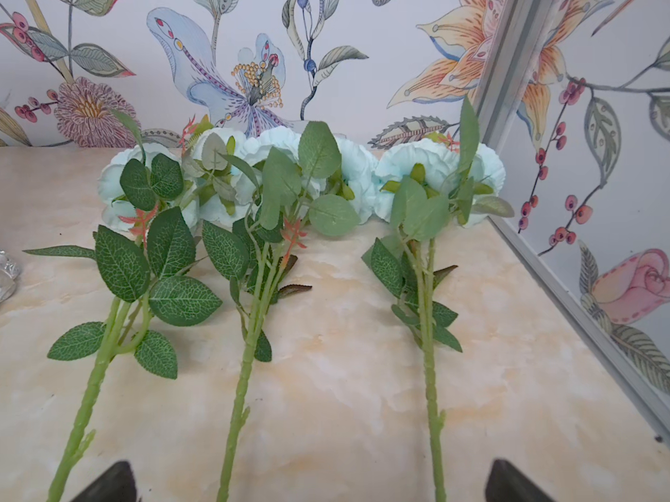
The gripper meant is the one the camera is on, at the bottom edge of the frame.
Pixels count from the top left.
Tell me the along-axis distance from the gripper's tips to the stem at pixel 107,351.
8.5 cm
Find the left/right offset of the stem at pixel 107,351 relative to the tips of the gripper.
Left 10.5 cm
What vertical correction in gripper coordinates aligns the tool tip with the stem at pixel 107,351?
Down 2.2 cm
